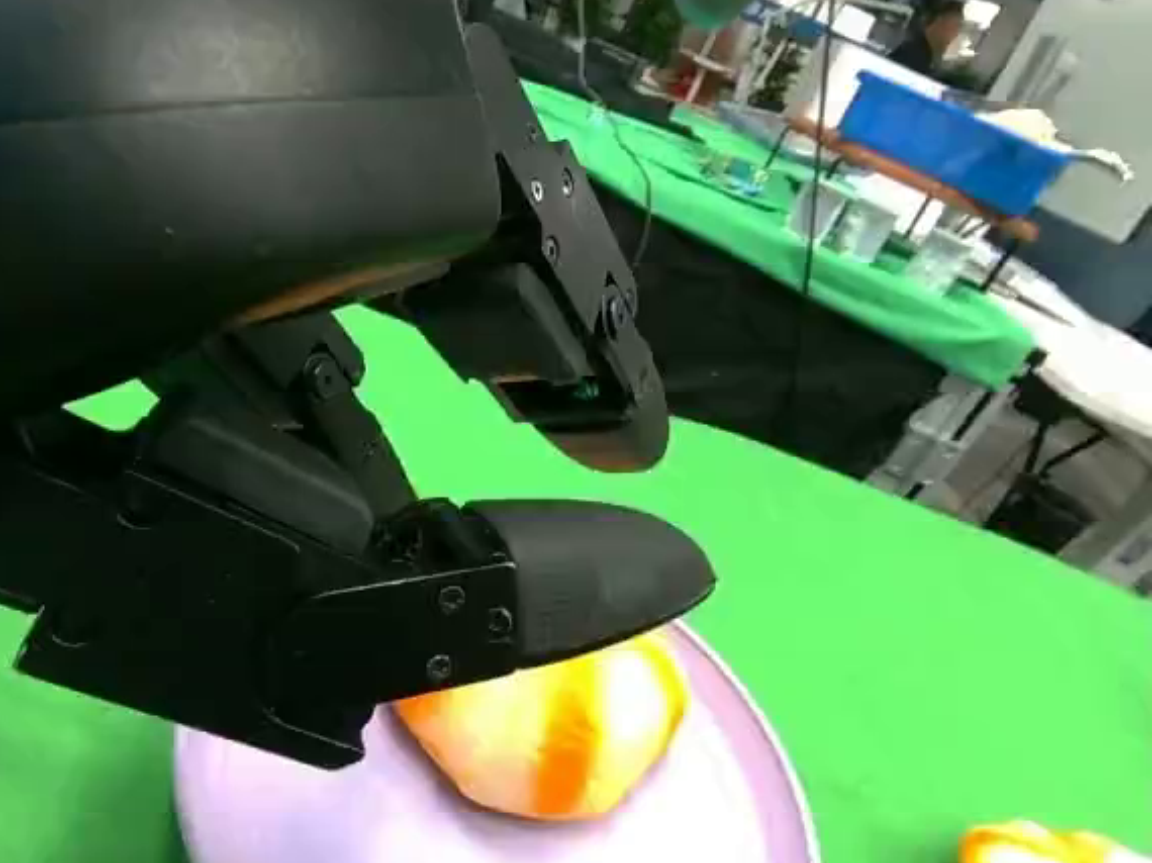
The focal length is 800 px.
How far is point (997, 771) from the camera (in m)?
0.352
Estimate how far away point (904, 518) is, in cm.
55.3
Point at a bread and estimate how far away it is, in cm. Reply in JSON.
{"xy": [546, 730], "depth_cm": 22.7}
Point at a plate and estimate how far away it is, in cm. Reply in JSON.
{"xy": [728, 861], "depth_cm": 25.2}
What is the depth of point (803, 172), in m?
1.233
